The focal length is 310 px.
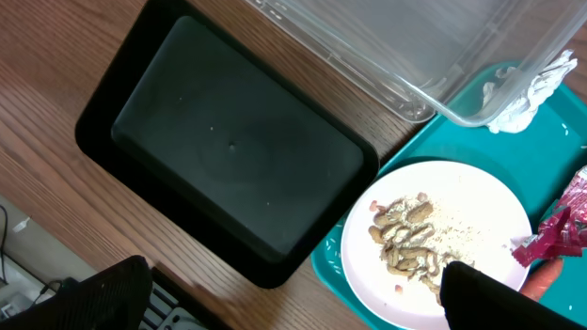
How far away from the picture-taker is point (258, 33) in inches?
12.40

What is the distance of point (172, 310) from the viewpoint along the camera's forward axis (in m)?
0.351

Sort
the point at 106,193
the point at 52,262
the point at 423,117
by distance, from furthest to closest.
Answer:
1. the point at 52,262
2. the point at 106,193
3. the point at 423,117

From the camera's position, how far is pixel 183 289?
0.376 meters

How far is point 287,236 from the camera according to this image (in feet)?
1.130

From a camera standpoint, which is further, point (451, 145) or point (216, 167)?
point (216, 167)

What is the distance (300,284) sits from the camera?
35.6 cm

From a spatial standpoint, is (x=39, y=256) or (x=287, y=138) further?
(x=39, y=256)

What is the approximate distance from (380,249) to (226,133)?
20.8cm

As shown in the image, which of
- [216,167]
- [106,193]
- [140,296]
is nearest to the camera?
[140,296]

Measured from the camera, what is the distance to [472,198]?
0.309m

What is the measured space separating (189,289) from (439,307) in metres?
0.292

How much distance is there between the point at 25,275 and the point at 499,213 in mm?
563

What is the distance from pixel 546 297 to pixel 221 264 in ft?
1.181

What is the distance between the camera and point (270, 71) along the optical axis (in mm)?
318

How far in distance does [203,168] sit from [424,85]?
24.9cm

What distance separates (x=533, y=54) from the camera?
0.665ft

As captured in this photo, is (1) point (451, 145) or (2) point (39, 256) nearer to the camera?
(1) point (451, 145)

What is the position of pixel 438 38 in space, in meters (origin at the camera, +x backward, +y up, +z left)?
(-0.294, 0.124, -0.142)

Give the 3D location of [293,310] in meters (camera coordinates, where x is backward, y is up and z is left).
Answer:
(-0.363, -0.174, -0.001)

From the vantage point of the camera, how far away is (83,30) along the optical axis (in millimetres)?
334

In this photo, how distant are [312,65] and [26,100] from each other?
1.093 ft

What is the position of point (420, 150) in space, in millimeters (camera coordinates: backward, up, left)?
(-312, 15, -131)
